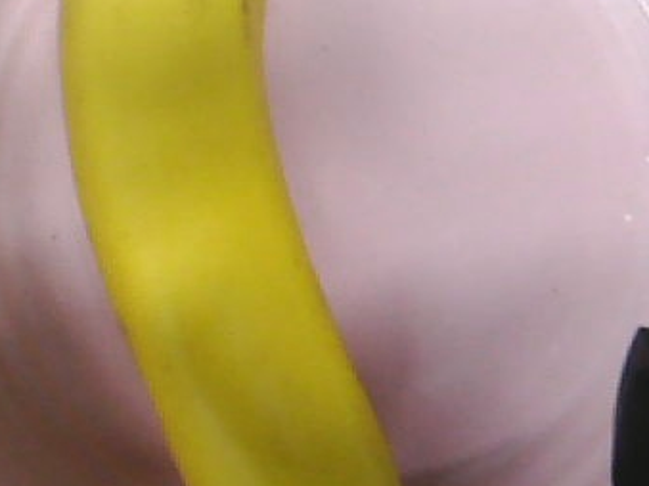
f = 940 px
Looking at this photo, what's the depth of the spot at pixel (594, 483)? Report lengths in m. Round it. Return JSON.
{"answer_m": 0.20}
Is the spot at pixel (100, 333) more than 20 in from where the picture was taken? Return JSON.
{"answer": false}
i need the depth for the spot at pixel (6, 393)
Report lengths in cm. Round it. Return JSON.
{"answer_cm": 18}
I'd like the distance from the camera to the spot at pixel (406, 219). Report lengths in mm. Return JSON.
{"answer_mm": 208}
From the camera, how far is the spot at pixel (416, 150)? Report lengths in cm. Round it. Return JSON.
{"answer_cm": 21}
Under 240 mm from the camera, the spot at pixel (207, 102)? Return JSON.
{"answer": true}
